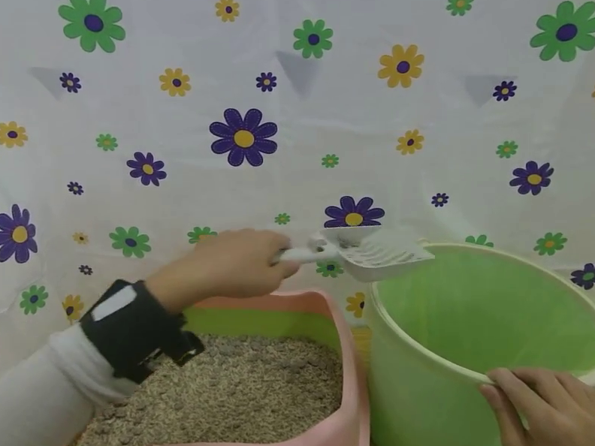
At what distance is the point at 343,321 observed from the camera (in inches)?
22.39

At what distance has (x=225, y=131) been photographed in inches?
21.38

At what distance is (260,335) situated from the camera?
0.71 m

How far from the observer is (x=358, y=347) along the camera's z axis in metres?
0.59

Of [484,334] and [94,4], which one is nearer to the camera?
[94,4]

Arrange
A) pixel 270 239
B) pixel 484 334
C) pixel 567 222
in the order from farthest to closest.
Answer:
1. pixel 567 222
2. pixel 484 334
3. pixel 270 239

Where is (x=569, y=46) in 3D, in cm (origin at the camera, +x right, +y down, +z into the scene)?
(33.7, -24.2, 47.8)

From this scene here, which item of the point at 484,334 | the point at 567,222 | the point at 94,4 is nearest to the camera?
the point at 94,4

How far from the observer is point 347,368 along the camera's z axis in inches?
19.36

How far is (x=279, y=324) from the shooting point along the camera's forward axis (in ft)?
2.36

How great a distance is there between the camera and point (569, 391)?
31.5cm

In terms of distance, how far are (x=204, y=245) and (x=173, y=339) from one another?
90 millimetres

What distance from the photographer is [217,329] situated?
713 millimetres

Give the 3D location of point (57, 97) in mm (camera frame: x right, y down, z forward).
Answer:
(-332, -193, 528)

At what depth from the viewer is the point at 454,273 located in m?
0.56

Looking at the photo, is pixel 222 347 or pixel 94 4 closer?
pixel 94 4

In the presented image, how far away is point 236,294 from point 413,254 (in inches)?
9.43

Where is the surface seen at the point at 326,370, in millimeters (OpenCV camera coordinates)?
(48, 269, 629)

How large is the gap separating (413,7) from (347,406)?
531 millimetres

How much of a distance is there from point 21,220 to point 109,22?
351 millimetres

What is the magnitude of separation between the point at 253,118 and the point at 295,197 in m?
0.16

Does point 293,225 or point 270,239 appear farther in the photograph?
point 293,225

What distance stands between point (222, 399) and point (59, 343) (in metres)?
0.42
